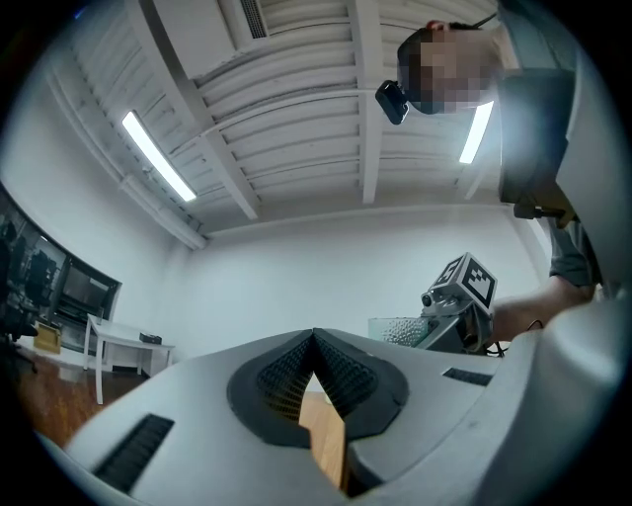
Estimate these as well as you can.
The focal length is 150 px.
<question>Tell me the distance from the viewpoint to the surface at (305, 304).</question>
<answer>approx. 1.6 m</answer>
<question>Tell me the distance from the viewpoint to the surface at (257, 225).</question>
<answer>approx. 2.1 m</answer>
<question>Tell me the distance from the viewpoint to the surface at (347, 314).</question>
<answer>approx. 1.4 m</answer>
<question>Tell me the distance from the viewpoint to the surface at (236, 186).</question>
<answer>approx. 1.5 m</answer>
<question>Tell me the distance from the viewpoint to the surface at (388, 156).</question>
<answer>approx. 1.5 m</answer>
